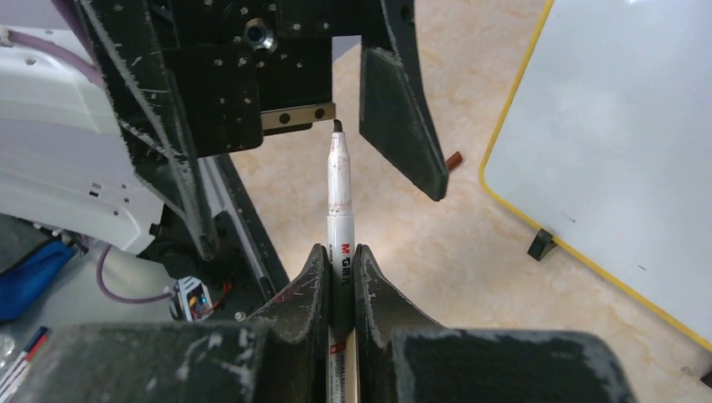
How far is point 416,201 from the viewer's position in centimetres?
47.0

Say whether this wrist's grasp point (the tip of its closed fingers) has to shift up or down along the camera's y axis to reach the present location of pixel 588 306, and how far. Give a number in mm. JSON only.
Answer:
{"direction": "down", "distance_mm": 77}

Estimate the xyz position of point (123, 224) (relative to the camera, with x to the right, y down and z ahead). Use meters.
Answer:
(-0.241, 0.021, 0.373)

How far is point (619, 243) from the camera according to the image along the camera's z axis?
1.015ft

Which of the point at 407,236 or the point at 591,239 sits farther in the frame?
the point at 407,236

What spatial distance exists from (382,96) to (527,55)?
0.230 meters

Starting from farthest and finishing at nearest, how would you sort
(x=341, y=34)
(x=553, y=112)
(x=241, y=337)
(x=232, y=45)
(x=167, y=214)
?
(x=167, y=214) → (x=553, y=112) → (x=341, y=34) → (x=232, y=45) → (x=241, y=337)

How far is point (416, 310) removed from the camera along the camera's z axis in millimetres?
86

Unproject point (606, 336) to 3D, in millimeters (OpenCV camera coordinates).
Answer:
(226, 119, 324)

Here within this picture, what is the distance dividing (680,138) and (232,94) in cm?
30.7

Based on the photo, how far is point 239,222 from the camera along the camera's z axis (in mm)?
566

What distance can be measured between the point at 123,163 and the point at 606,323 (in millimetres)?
761

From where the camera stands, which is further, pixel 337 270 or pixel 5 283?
pixel 5 283

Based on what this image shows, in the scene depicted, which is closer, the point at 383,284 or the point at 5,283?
the point at 383,284

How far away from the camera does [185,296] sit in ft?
1.727

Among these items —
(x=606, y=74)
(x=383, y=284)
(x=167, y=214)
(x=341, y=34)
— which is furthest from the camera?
(x=167, y=214)

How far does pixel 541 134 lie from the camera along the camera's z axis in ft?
1.108

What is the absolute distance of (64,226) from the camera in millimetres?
352

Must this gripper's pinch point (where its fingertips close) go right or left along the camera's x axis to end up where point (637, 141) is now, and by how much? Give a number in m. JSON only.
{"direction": "right", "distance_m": 0.225}

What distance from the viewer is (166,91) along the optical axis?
0.393ft

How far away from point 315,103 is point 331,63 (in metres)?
0.023

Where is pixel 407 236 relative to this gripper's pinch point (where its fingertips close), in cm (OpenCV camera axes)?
(6.7, 1.9, 30.0)

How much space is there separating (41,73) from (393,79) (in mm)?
241

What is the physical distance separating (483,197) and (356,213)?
165 millimetres

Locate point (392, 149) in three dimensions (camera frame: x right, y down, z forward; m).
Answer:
(0.017, -0.025, 0.170)

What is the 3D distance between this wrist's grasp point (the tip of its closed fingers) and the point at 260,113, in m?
0.083

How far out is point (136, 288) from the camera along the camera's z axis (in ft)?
1.895
